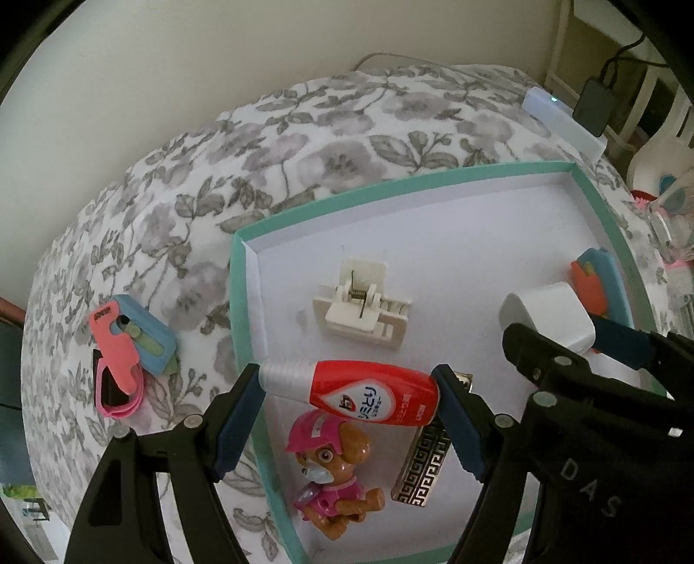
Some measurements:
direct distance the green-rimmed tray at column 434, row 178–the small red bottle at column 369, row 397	14.5 centimeters
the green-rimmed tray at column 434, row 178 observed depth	16.2 centimeters
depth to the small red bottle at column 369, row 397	10.0 centimeters
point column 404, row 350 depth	15.5 centimeters
